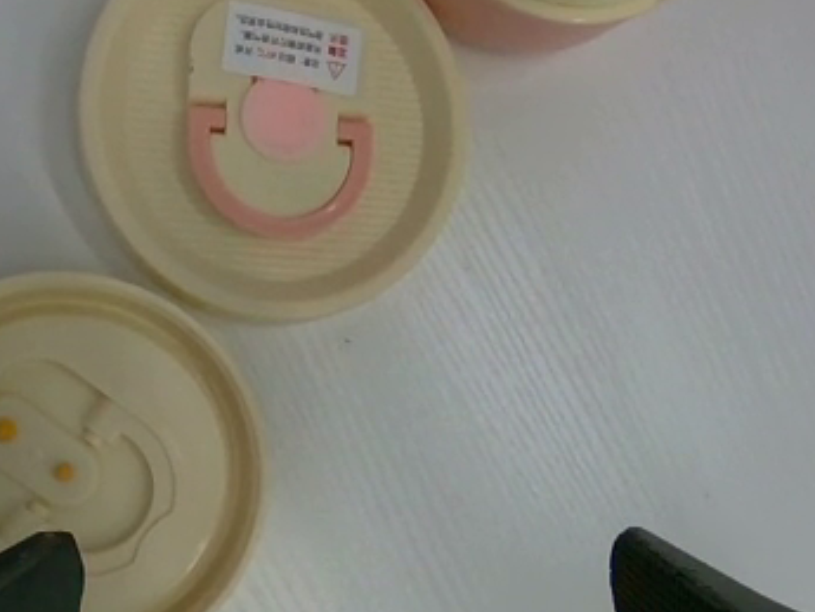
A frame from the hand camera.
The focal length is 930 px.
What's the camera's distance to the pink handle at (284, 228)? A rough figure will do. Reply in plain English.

Roughly 27 cm.

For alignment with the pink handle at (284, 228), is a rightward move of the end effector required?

No.

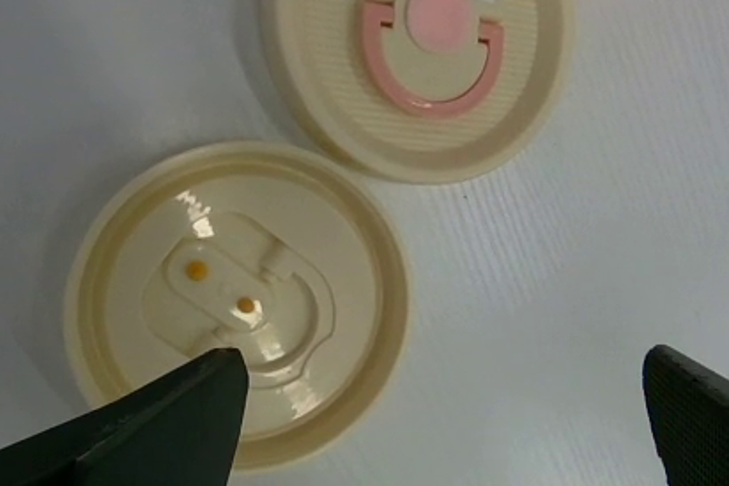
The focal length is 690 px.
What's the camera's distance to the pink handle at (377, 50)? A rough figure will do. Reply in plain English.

Roughly 24 cm.

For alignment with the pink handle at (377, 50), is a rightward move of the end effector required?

No.

